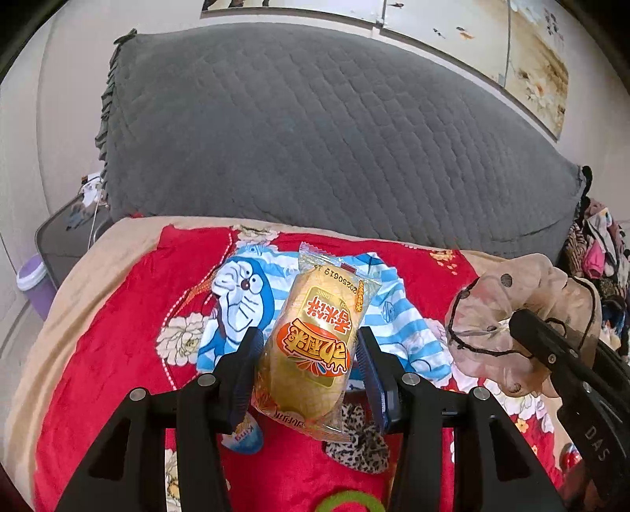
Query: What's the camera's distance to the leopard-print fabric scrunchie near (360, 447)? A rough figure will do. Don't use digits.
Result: twenty-two centimetres
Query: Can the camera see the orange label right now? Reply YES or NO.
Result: YES
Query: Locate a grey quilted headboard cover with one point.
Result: (315, 138)
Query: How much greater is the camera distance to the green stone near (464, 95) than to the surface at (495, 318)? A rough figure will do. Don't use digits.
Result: no green stone visible
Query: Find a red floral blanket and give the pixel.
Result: (114, 338)
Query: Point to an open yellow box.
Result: no open yellow box visible
